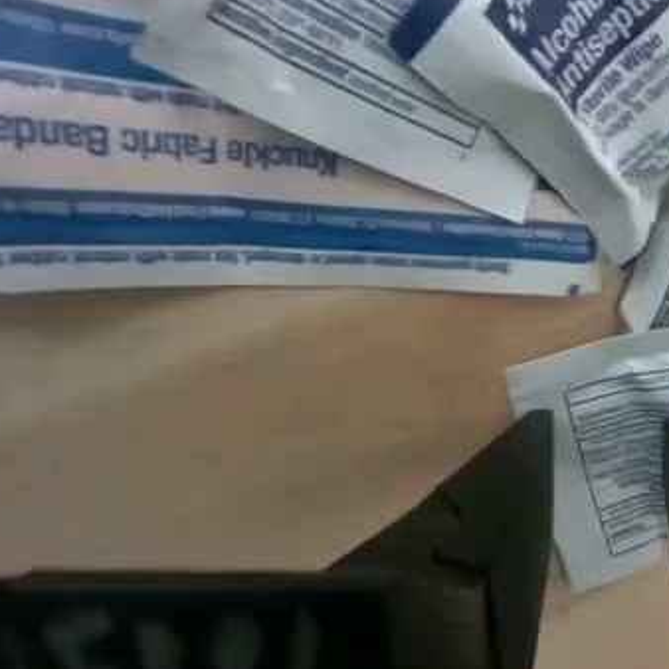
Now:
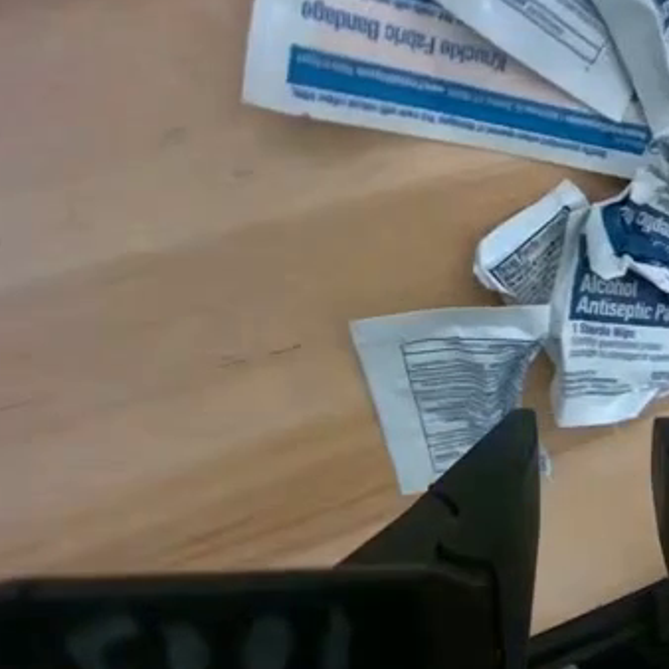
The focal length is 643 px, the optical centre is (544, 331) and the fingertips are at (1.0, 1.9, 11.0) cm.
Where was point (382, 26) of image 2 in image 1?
[115, 132]
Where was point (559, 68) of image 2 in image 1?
[419, 161]
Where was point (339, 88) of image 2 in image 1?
[48, 238]
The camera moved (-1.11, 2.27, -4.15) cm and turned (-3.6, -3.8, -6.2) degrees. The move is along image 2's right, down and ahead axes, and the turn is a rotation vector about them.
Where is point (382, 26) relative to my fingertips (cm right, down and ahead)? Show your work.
In image 1: (115, 132)
Lens distortion: small
Without the rotation = (115, 132) rotated by (3.6, 3.8, 6.2) degrees = (190, 53)
Parallax in x = 190 - 382 = -192 px
Pixels from centre = 190 - 544 = -354 px
Depth = (focal length * move right - pixels from centre * move ahead) / parallax = (643 * (-1.11) - (-354) * (-4.15)) / (-192) = (-713.73 - 1469.1) / (-192) = -2182.83 / (-192) = 11.4 cm
Right of the camera = (x - centre x) * depth / focal length = (382 - 544) * 11.4 / 643 = -2.9 cm
Down from the camera = (y - centre y) * depth / focal length = (26 - 331) * 11.4 / 643 = -5.4 cm
Offset = (right, down, depth) - fingertips = (-2.9, -5.4, 11.4) - (1.0, 1.9, 11.0) = (-3.9, -7.3, 0.4) cm
Would the fingertips close on that exact spot? no
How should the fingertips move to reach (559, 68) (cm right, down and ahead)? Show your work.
In image 1: (419, 161)
Lens distortion: small
Without the rotation = (419, 161) rotated by (3.6, 3.8, 6.2) degrees = (482, 109)
Parallax in x = 482 - 559 = -77 px
Pixels from centre = 482 - 544 = -62 px
Depth = (focal length * move right - pixels from centre * move ahead) / parallax = (643 * (-1.11) - (-62) * (-4.15)) / (-77) = (-713.73 - 257.3) / (-77) = -971.03 / (-77) = 12.6 cm
Right of the camera = (x - centre x) * depth / focal length = (559 - 544) * 12.6 / 643 = 0.3 cm
Down from the camera = (y - centre y) * depth / focal length = (68 - 331) * 12.6 / 643 = -5.2 cm
Offset = (right, down, depth) - fingertips = (0.3, -5.2, 12.6) - (1.0, 1.9, 11.0) = (-0.7, -7.1, 1.6) cm
Would the fingertips close on that exact spot? no
